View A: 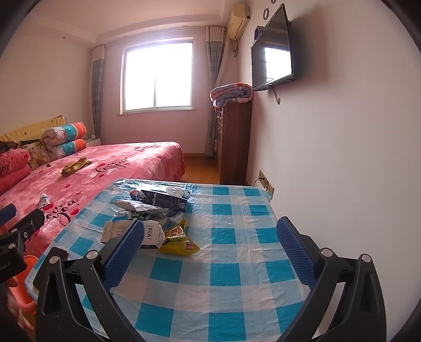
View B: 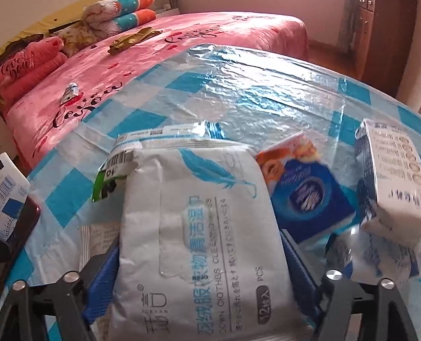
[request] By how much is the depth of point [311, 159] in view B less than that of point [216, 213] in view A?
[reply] 0.312 meters
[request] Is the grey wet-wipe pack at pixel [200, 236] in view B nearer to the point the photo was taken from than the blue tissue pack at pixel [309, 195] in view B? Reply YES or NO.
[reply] YES
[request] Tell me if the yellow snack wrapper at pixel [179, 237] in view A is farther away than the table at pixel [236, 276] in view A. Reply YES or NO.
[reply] YES
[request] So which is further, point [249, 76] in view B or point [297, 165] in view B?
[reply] point [249, 76] in view B
